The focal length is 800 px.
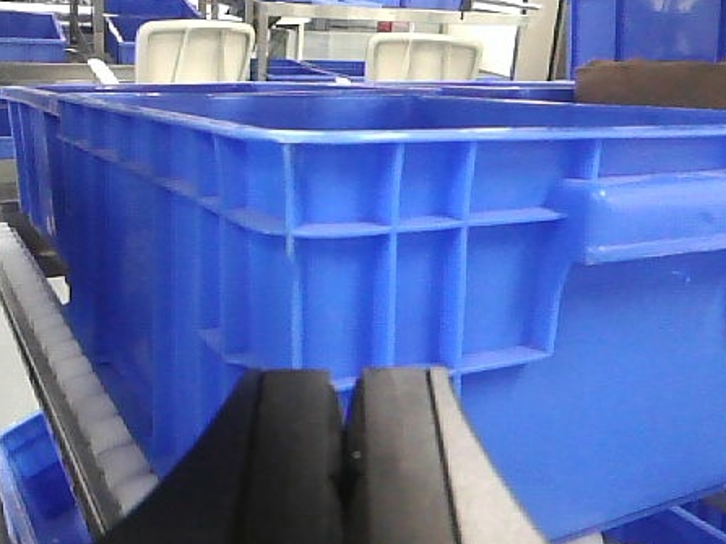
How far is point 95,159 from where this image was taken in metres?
0.449

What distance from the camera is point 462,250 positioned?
0.268 m

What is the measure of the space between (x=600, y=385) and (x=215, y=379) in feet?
0.492

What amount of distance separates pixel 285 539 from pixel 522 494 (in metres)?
0.248

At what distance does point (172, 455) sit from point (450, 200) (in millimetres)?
172

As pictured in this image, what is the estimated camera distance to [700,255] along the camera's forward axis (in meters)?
0.340

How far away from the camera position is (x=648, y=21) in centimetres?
121.9

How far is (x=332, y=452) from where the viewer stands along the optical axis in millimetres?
94

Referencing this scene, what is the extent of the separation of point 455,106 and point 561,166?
0.418 meters

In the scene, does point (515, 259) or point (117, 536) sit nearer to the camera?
point (117, 536)

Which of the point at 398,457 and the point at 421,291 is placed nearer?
the point at 398,457

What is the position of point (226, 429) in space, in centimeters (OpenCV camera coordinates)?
(-1.6, 1.8, 9.5)

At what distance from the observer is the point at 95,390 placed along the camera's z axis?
1.518 ft

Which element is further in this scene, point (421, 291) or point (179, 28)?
point (179, 28)

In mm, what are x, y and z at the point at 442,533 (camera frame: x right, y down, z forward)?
(7, 25, 80)

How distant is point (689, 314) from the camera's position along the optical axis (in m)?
0.345

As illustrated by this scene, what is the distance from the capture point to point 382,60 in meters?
2.545

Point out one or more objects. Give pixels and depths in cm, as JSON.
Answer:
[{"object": "big blue bin", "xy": [478, 263], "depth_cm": 27.9}]
